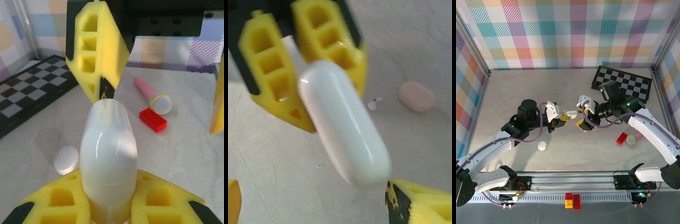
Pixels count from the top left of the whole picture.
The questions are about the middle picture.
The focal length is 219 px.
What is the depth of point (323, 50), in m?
0.108
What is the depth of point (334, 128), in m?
0.082
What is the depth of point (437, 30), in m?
0.464
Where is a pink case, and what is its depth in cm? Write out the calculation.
Position in the image: (417, 95)
Endpoints: (401, 87), (432, 107)
Span in the image = √((432 − 401)² + (107 − 87)²) = 37 px
Real span ≈ 6.0 cm
Depth = focal length × real span ÷ span in the image = 219 × 6.0 ÷ 37 = 35.5 cm
